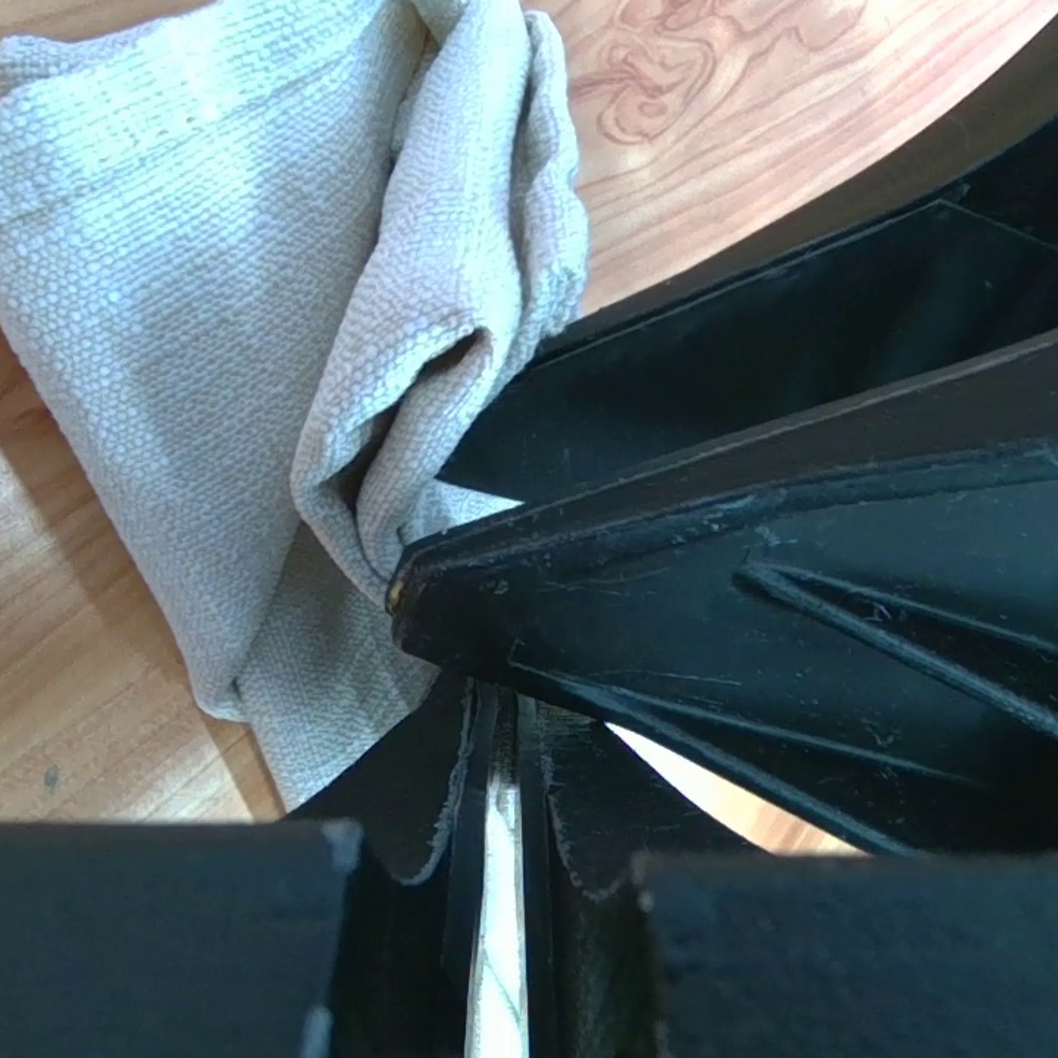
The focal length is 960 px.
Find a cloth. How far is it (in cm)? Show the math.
Pixel: (253, 203)
Edges: (79, 461), (572, 186)
Span in pixels = √((572 − 79)² + (461 − 186)²) = 565 px
Physical span ≈ 7.7 cm
Depth = focal length × physical span / span in pixels = 960 × 7.7 / 565 = 13.1 cm
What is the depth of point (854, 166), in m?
0.27
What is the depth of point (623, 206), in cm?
19.7
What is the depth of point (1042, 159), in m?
0.11
